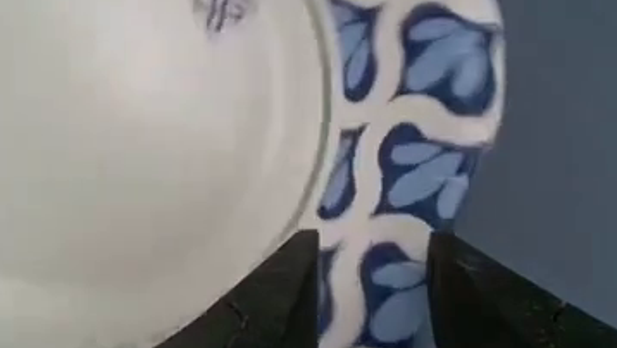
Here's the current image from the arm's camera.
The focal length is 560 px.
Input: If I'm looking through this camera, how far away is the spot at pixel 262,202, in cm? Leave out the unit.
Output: 13.6
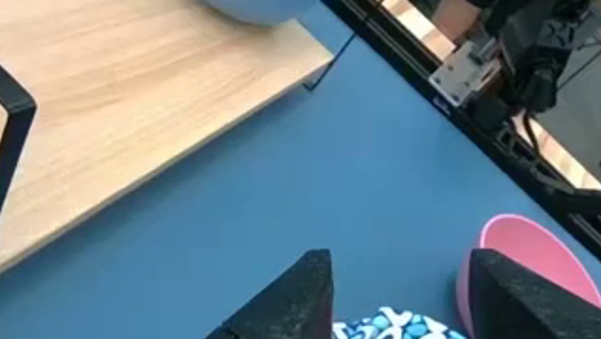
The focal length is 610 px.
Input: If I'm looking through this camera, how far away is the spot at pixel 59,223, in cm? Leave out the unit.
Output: 35.4
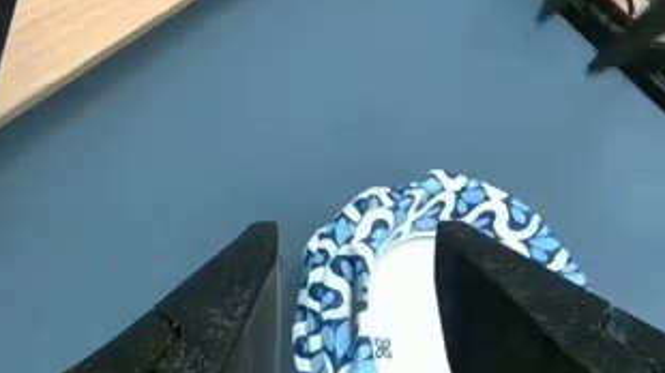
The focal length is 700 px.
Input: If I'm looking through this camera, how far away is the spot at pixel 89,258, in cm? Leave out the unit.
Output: 34.4
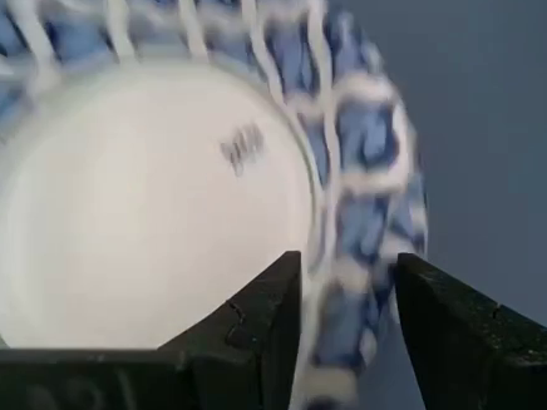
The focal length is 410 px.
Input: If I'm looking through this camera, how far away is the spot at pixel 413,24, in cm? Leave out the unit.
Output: 19.0
